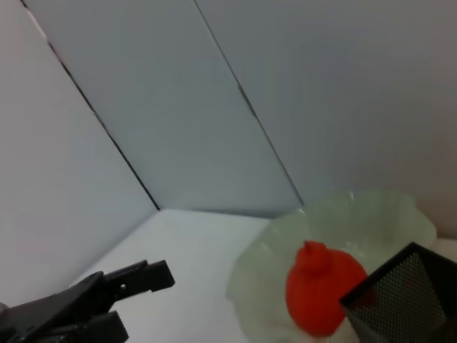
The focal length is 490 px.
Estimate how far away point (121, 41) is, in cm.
72.9
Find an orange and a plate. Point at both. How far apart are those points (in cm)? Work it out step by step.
Orange: pixel (320, 291), depth ≈ 45.4 cm
Plate: pixel (371, 212), depth ≈ 54.8 cm
Gap in the image plane ≈ 9.5 cm
Depth gap = 54.8 - 45.4 = 9.4 cm
Total distance = √(gap in the image plane² + depth gap²) = √(9.5² + 9.4²) = 13.4 cm
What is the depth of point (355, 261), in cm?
48.5
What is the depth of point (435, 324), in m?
0.372
